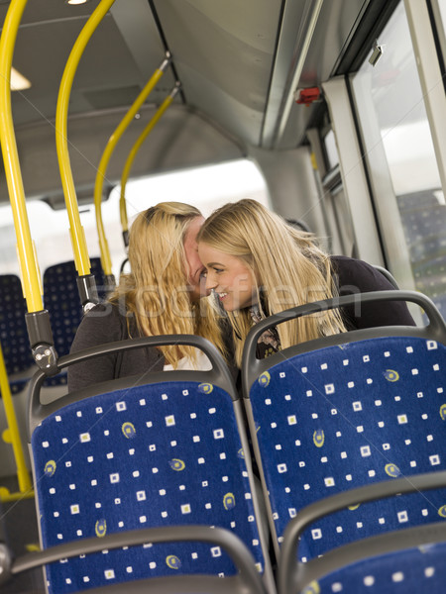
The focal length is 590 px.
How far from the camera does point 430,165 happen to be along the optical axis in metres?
2.43

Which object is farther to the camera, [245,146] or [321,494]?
[245,146]

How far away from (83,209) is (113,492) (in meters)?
4.37

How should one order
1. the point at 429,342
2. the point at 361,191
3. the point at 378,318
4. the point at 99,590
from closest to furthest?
the point at 99,590 < the point at 429,342 < the point at 378,318 < the point at 361,191

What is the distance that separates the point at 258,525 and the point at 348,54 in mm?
2552

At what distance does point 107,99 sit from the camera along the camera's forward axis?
4.99 metres

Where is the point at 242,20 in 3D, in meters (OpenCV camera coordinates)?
(0.09, -1.26, 2.67)

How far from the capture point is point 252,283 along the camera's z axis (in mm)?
2164

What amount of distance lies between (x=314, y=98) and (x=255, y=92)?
0.42m

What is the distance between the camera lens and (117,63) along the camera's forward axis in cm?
420

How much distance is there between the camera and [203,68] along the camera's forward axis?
394 centimetres

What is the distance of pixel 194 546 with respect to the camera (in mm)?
1303

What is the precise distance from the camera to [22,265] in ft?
4.69

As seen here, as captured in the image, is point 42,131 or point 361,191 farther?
point 42,131

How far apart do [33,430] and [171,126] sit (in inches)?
174

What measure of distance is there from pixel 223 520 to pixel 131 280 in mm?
1195

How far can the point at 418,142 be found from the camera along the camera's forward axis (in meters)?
2.53

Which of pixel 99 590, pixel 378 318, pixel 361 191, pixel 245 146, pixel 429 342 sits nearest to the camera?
pixel 99 590

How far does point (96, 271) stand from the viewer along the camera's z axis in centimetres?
480

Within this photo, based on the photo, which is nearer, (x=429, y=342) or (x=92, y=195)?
(x=429, y=342)

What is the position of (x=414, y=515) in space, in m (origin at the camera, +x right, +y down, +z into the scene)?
(0.42, 0.48, 1.28)

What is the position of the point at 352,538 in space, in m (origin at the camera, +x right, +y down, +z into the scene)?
(0.28, 0.53, 1.29)

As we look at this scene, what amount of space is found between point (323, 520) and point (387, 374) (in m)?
0.35
